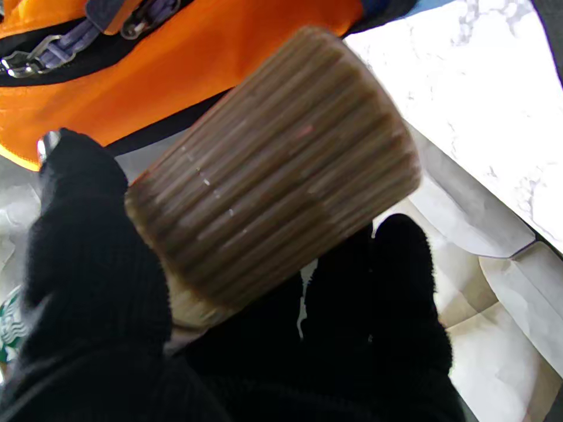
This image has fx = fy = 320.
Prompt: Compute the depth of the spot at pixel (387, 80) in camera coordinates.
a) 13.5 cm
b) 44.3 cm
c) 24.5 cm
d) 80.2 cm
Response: b

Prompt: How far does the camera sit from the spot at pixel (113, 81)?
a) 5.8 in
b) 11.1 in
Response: a

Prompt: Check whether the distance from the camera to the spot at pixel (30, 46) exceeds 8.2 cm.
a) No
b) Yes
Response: b

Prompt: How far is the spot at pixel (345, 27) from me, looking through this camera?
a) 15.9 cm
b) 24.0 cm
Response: a

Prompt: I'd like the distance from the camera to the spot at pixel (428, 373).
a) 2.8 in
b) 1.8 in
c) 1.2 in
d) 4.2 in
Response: d

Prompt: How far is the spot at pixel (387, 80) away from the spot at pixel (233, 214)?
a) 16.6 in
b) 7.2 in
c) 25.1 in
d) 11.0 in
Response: a

